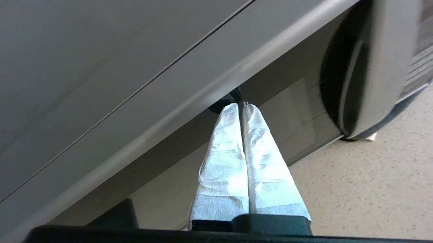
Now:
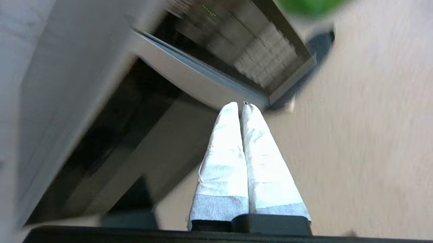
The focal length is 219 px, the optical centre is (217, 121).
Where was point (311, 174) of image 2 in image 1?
[414, 225]
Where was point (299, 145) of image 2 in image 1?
[392, 183]
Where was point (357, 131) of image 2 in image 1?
out of view
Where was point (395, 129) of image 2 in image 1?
out of view
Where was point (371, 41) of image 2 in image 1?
out of view
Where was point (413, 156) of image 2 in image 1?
out of view
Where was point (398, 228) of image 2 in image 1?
out of view
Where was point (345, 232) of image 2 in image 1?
out of view
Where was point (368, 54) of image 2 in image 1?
out of view
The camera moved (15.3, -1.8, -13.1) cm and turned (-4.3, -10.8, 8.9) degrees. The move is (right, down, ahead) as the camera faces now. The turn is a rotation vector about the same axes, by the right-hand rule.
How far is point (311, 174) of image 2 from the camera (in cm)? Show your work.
Match in image 1: (414, 225)
Lens distortion: small
Corrected for the turn = (414, 225) rotated by (4.3, 10.8, -8.9) degrees = (513, 186)
Parallax in x = 513 − 311 = 202 px
Pixels from centre = 513 − 217 = 296 px
Depth = (focal length × move right − pixels from centre × move ahead) / parallax = (219 × 15.3 − 296 × (-13.1)) / 202 = (3350.7 − (-3877.6)) / 202 = 7228.3 / 202 = 35.8 cm
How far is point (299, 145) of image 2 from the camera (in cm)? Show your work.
Match in image 1: (392, 183)
Lens distortion: small
Corrected for the turn = (392, 183) rotated by (4.3, 10.8, -8.9) degrees = (477, 140)
Parallax in x = 477 − 299 = 178 px
Pixels from centre = 477 − 217 = 260 px
Depth = (focal length × move right − pixels from centre × move ahead) / parallax = (219 × 15.3 − 260 × (-13.1)) / 178 = (3350.7 − (-3406)) / 178 = 6756.7 / 178 = 38.0 cm
